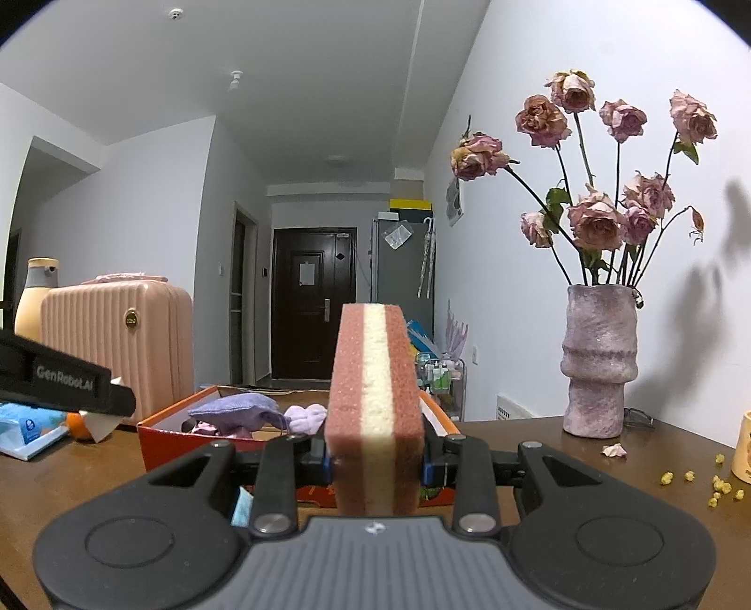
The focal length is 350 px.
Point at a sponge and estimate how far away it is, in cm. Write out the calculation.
Location: (374, 422)
Edges: (329, 409), (420, 409)
Span in pixels = 420 − 329 = 91 px
True span ≈ 2.8 cm
Distance = focal length × true span ÷ span in pixels = 350 × 2.8 ÷ 91 = 10.8 cm
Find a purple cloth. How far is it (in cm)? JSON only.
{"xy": [249, 409], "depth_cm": 34.1}
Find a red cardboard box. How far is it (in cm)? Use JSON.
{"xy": [163, 441], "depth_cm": 29.3}
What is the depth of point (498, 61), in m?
1.195
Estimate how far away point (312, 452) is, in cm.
9.8
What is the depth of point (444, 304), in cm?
266.5
